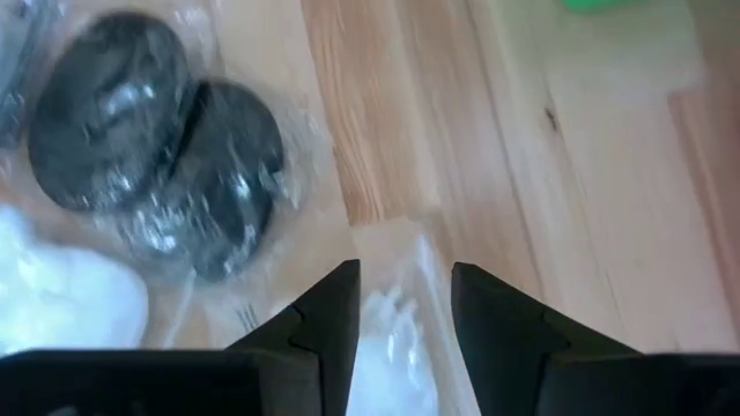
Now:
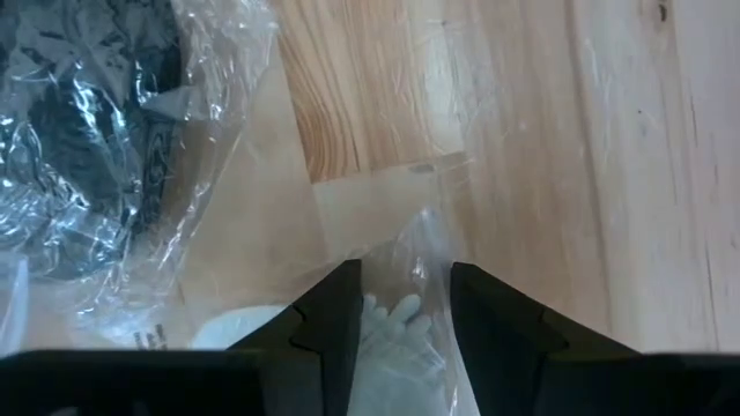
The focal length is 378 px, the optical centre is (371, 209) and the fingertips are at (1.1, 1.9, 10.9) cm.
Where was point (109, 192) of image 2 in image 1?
[239, 232]
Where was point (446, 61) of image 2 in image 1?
[429, 157]
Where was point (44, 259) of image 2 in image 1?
[201, 269]
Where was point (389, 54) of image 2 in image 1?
[395, 154]
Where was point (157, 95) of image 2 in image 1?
[269, 179]
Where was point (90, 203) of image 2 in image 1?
[229, 238]
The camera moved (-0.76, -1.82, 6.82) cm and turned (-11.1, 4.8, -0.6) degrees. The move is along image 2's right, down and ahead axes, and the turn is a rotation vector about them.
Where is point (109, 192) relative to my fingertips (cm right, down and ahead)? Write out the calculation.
In image 1: (239, 232)
Lens distortion: small
Corrected for the turn = (239, 232) rotated by (11.1, -4.8, 0.6) degrees = (201, 156)
Disparity in x = 201 - 109 = 92 px
Pixels from centre = 201 - 371 = -170 px
Depth = (focal length * move right - pixels from centre * move ahead) / disparity = (378 * (-0.76) - (-170) * 6.82) / 92 = (-287.28 - (-1159.4)) / 92 = 872.12 / 92 = 9.5 cm
Right of the camera = (x - centre x) * depth / focal length = (109 - 371) * 9.5 / 378 = -6.6 cm
Down from the camera = (y - centre y) * depth / focal length = (192 - 209) * 9.5 / 378 = -0.4 cm
From the fingertips = (right, down, depth) - fingertips = (-6.6, -0.4, 9.5) - (1.1, 1.9, 10.9) = (-7.7, -2.3, -1.4) cm
Between the fingers? no
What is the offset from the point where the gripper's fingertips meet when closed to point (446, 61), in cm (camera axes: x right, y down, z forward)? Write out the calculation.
In image 1: (429, 157)
Lens distortion: small
Corrected for the turn = (429, 157) rotated by (11.1, -4.8, 0.6) degrees = (400, 81)
Disparity in x = 400 - 446 = -46 px
Pixels from centre = 400 - 371 = 29 px
Depth = (focal length * move right - pixels from centre * move ahead) / disparity = (378 * (-0.76) - 29 * 6.82) / (-46) = (-287.28 - 197.78) / (-46) = -485.06 / (-46) = 10.5 cm
Right of the camera = (x - centre x) * depth / focal length = (446 - 371) * 10.5 / 378 = 2.1 cm
Down from the camera = (y - centre y) * depth / focal length = (61 - 209) * 10.5 / 378 = -4.1 cm
From the fingertips = (right, down, depth) - fingertips = (2.1, -4.1, 10.5) - (1.1, 1.9, 10.9) = (1.0, -6.0, -0.4) cm
Between the fingers? no
